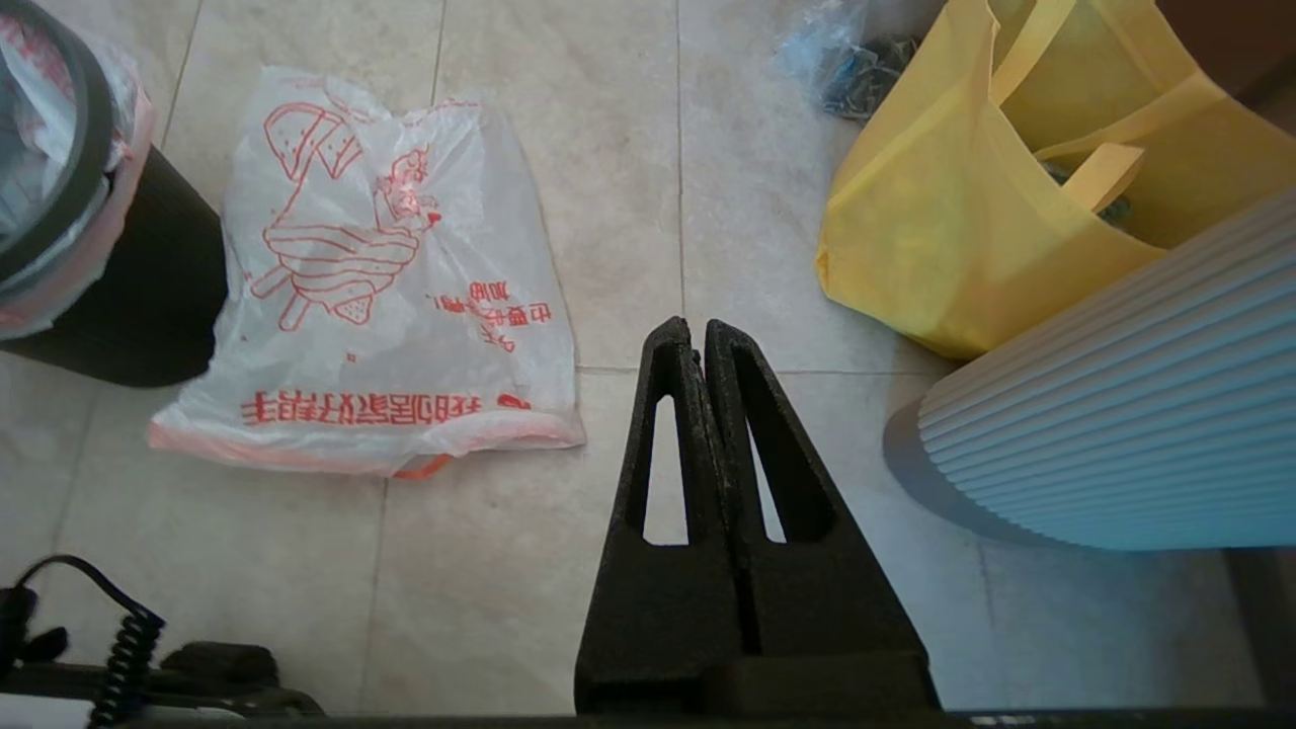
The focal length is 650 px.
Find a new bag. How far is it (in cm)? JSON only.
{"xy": [374, 294], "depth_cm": 61.1}
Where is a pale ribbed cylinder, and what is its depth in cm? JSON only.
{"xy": [1123, 405], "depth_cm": 38.2}
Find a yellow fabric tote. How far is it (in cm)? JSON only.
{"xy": [961, 203], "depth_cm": 54.0}
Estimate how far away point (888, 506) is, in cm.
68.1
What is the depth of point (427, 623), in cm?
62.1
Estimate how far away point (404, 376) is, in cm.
60.3
